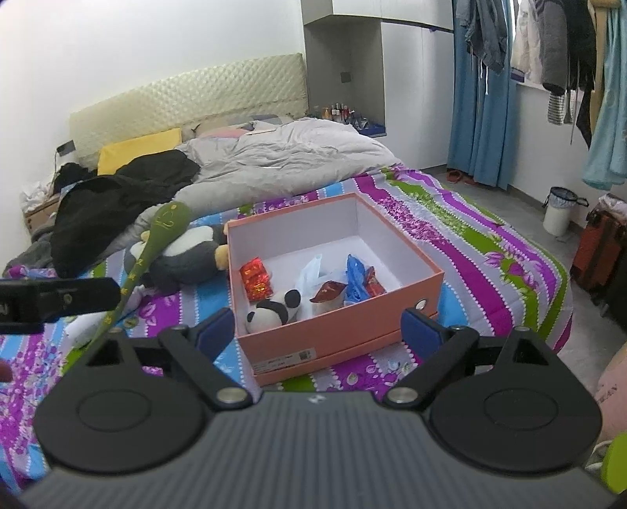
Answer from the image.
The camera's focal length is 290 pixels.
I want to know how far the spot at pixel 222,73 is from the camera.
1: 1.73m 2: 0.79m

1: 1.73m

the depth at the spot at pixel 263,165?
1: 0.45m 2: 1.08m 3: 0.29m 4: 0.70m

2: 1.08m

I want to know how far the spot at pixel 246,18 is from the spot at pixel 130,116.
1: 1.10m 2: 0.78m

1: 1.10m

